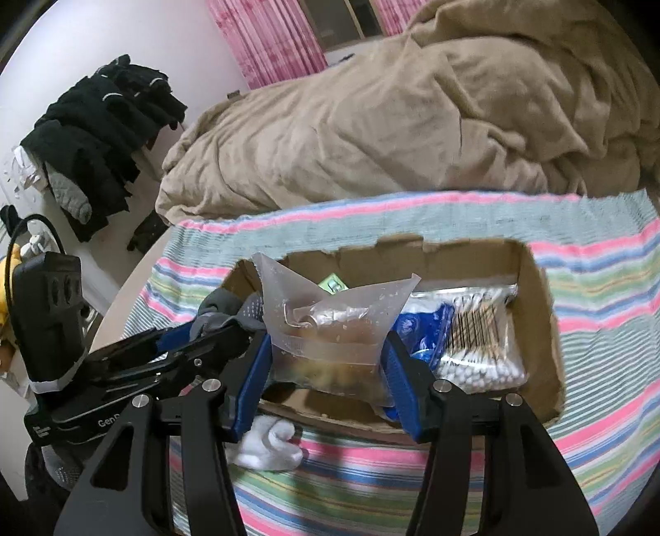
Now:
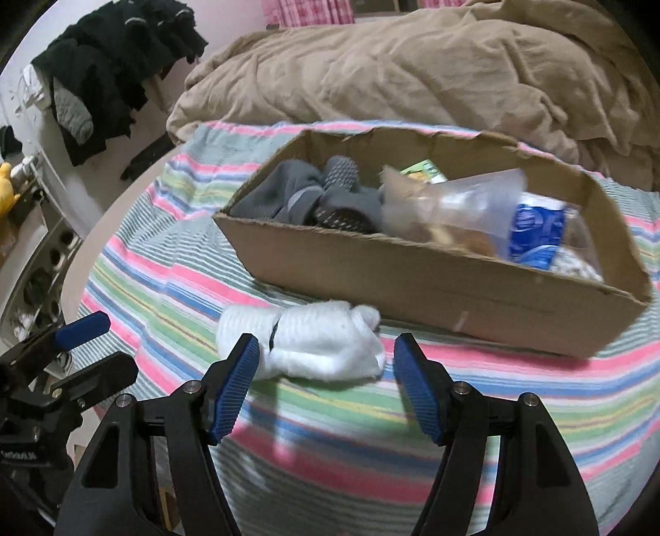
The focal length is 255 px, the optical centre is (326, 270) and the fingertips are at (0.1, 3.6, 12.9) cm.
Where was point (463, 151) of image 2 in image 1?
[367, 260]
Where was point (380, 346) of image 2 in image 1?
[296, 449]
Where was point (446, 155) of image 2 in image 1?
[352, 266]
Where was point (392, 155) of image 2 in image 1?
[310, 273]
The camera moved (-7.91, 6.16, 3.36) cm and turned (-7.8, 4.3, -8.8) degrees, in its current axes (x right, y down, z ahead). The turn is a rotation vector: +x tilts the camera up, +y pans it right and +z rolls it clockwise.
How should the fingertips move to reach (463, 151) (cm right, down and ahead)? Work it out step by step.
In image 1: (367, 260)
Lens distortion: too large to triangulate
Depth ≈ 15.6 cm
Right of the camera ≈ 10.3 cm
Down from the camera ≈ -8.9 cm
Offset = (right, down, depth) - fingertips = (10.3, -8.9, 15.6) - (0.1, 3.6, 12.9) = (10.2, -12.5, 2.7) cm
Would closing now pinch that exact spot? no
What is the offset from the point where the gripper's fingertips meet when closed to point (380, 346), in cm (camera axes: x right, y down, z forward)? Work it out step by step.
In image 1: (296, 449)
Lens distortion: too large to triangulate
Depth ≈ 12.4 cm
Right of the camera ≈ 2.8 cm
Down from the camera ≈ 3.9 cm
Offset = (right, down, depth) - fingertips = (2.8, 3.9, 12.4) - (0.1, 3.6, 12.9) = (2.7, 0.3, -0.5) cm
Would closing now pinch that exact spot? maybe
